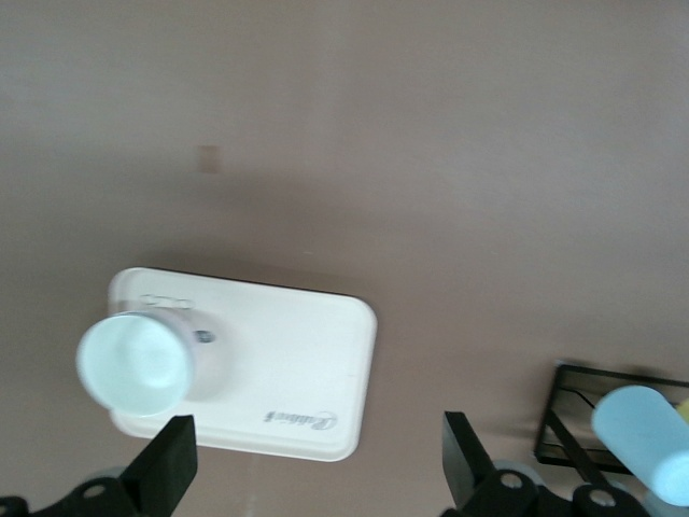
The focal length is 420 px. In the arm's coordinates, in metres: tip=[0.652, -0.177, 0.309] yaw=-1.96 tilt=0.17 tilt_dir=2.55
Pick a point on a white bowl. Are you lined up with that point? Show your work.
White bowl: at (135, 361)
Spot straight below the gripper: (347, 248)
Gap right in the image ~ -0.254 m
Gap up in the image ~ -0.128 m
Image right, in the arm's axes = (cos(yaw), sin(yaw)) = (cos(-1.96), sin(-1.96)) = (-0.379, -0.925)
Image up, in the arm's axes = (-sin(yaw), cos(yaw)) = (0.925, -0.379)
Move = gap right * image right + gap up * image up = -0.254 * (-0.379, -0.925) + (-0.128) * (0.925, -0.379) = (-0.022, 0.283) m
Goal = tip + move = (0.652, -0.177) + (-0.022, 0.283) = (0.630, 0.106) m
Length of the move = sqrt((-0.022)**2 + 0.283**2) = 0.284 m
Lined up (within 0.02 m)? 0.284 >= 0.02, so no
